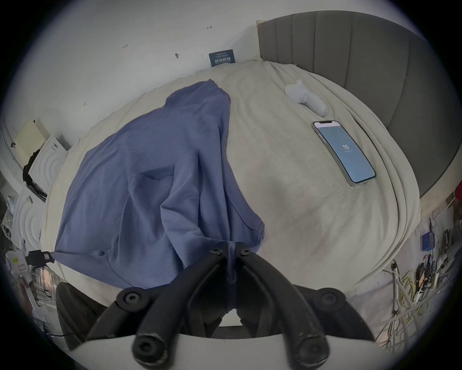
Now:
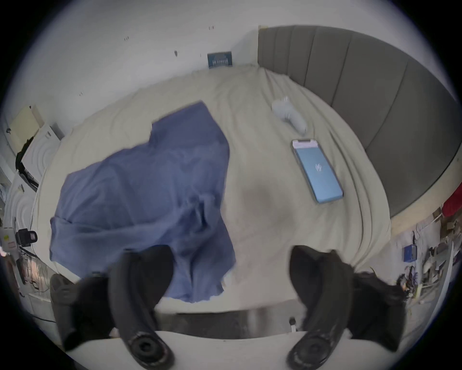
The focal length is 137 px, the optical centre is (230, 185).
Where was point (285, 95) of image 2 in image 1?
[296, 79]
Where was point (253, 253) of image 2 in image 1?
[291, 249]
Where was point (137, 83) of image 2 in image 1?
[141, 88]
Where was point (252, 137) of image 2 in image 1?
[271, 120]
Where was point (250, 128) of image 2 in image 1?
[267, 112]
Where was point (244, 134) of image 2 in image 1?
[262, 118]
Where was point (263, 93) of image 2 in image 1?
[273, 80]
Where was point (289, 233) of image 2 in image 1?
[330, 220]
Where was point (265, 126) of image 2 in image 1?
[282, 109]
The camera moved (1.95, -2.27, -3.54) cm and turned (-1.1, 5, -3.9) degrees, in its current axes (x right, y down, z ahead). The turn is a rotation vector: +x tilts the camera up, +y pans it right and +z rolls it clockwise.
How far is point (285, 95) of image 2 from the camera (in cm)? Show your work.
Same point in image 1: (296, 79)
Lens distortion: too large to triangulate
Depth ≈ 35.4 cm
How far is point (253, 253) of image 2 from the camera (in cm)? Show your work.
Same point in image 1: (291, 249)
Lens distortion: too large to triangulate
Depth ≈ 17.3 cm
